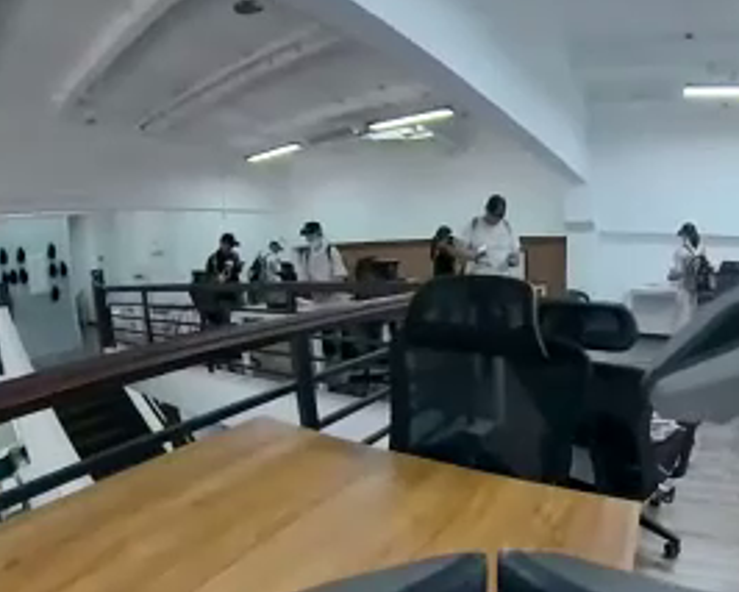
Which is closer to where the photo was taken from, the spot at pixel (362,98) or the spot at pixel (568,76)?
Answer: Comparing how far the spot at pixel (362,98) and the spot at pixel (568,76) are from the camera, the nearer is the spot at pixel (568,76).
Is the spot at pixel (176,359) more remote from the camera than the spot at pixel (168,109)?
Answer: no
Which sits further from the lens, the spot at pixel (490,182) or the spot at pixel (451,26)?
Answer: Of the spot at pixel (451,26) and the spot at pixel (490,182), the one farther from the camera is the spot at pixel (490,182).
